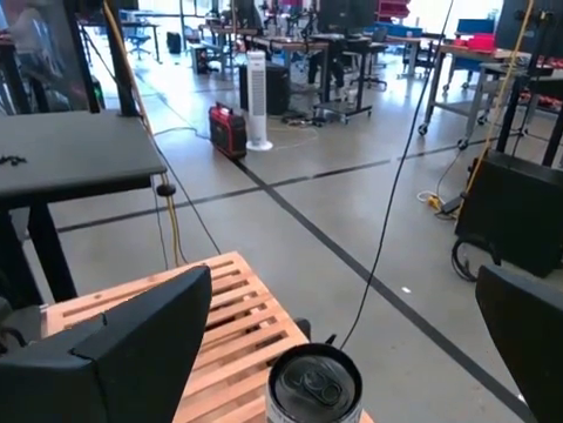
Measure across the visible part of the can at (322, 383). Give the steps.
Physical size ≈ 5.4 cm
Endpoints: (268, 383), (361, 383)
Size in the image = 361 - 268 = 93 px
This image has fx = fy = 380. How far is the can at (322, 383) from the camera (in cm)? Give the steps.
Depth = focal length × physical size / size in the image = 380 × 5.4 / 93 = 22.1 cm
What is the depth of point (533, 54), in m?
2.46
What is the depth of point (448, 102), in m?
4.49
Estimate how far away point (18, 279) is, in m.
0.87
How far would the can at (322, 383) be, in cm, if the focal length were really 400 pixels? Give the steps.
Depth = focal length × physical size / size in the image = 400 × 5.4 / 93 = 23.2 cm
